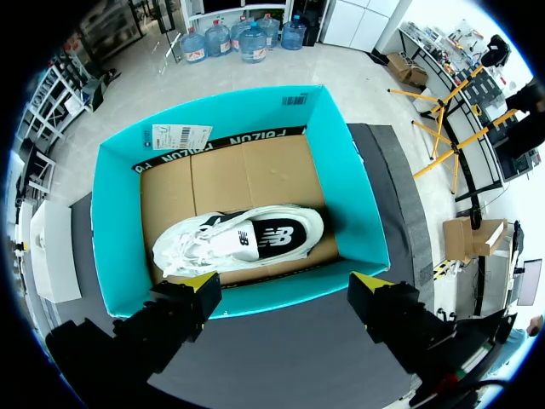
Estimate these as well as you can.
What depth would a depth sensor at the camera report for the surface at (272, 55) in centimeters?
approximately 145.3 centimeters
What's the camera-distance offset of the surface at (324, 70) beyond the surface at (233, 242) in centimeters?
approximately 124.9 centimeters
What's the camera's distance to the surface at (182, 286) in centimeters?
approximately 7.5 centimeters
